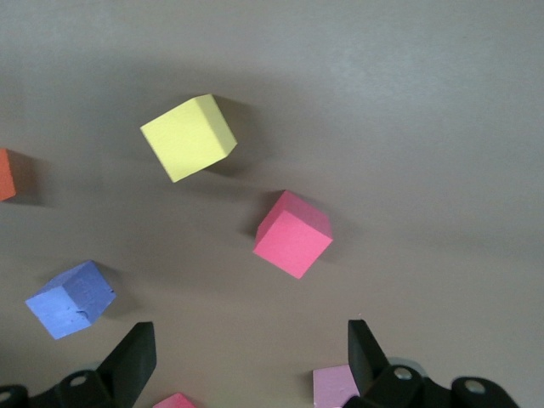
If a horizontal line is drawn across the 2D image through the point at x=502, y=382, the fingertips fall above it.
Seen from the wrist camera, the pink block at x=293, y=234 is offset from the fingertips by 1.3 in to the right.
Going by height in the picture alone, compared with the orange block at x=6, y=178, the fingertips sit lower.
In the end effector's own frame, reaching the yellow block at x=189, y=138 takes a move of 2.5 in to the left, 4.1 in up and 5.8 in forward.
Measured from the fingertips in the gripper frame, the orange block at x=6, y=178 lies 12.0 in to the left, 2.6 in up and 9.2 in forward.
